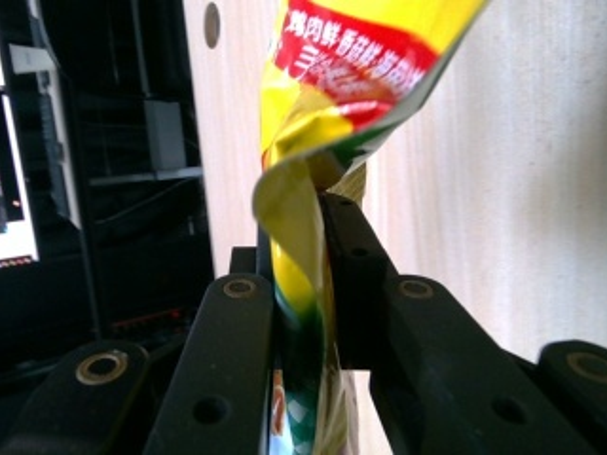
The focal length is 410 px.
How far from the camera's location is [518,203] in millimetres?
215

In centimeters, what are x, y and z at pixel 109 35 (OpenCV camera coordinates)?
(-54.6, -54.1, 111.0)

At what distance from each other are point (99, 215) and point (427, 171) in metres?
1.776

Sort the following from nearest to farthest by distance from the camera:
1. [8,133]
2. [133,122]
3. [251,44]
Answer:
[251,44] → [8,133] → [133,122]

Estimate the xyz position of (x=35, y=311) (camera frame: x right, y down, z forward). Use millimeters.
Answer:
(-1226, 386, 1785)

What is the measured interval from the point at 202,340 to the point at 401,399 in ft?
0.118

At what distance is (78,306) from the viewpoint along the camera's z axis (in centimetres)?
186.9

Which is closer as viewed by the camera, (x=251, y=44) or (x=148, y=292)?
(x=251, y=44)

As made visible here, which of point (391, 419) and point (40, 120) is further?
point (40, 120)

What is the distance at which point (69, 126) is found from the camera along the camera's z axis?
1171mm

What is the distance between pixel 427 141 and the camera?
0.255 m

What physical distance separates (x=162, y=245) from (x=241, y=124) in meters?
1.468

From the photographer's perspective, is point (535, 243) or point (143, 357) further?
point (535, 243)

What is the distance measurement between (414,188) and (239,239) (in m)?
0.287

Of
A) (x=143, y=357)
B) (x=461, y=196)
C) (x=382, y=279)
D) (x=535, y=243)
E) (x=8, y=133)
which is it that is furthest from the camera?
(x=8, y=133)

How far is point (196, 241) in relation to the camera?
1.866 m

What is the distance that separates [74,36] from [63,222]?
89.2 cm

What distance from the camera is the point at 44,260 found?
1644 mm

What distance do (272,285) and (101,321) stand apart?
55.94 inches

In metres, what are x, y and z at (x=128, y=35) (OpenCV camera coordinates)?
(-0.586, -0.644, 1.326)

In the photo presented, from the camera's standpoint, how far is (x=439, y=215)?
0.843 ft

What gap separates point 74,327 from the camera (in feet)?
6.202

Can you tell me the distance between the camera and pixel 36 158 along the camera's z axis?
1573 mm
